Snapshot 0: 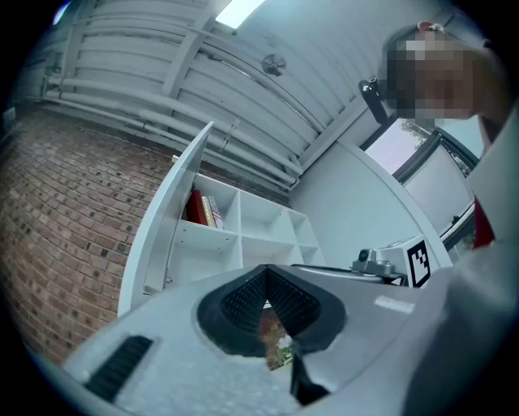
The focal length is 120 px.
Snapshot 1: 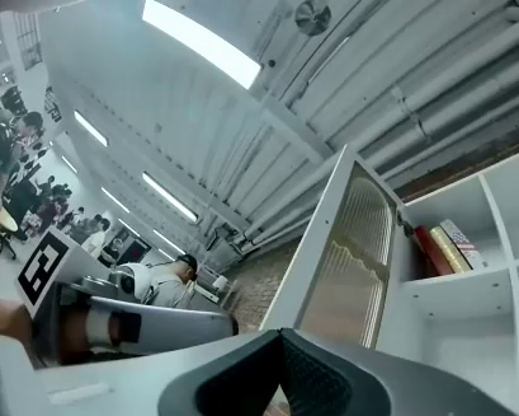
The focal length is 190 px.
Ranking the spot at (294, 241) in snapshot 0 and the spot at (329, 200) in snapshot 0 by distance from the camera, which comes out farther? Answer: the spot at (329, 200) in snapshot 0
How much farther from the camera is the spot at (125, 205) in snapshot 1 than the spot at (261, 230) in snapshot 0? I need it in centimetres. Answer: 423.0 cm
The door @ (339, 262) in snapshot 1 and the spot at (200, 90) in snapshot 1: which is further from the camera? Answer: the spot at (200, 90) in snapshot 1
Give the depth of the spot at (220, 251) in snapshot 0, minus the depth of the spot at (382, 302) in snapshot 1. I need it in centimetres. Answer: 31.3 cm
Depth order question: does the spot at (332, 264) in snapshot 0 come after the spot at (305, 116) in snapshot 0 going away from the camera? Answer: no
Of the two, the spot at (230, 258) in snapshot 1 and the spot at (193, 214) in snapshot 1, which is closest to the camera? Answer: the spot at (193, 214) in snapshot 1
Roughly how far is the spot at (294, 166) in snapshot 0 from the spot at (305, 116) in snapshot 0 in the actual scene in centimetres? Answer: roughly 69.0 cm
